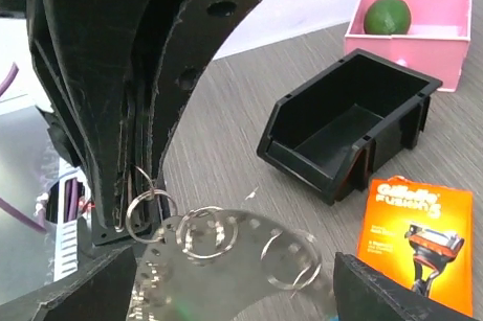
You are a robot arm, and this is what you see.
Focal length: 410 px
Is the black bin at (348,119) to the right of the parallel jaws?
1: Yes
2: No
Answer: 1
Which way do we move the orange razor pack at (417,238) to line it up with the gripper, right or left in the photo?
1: left
2: right
Answer: 1
Toward the orange razor pack at (417,238), does the black bin at (348,119) need to move up or down in the image?
1: down
2: up
Answer: 1
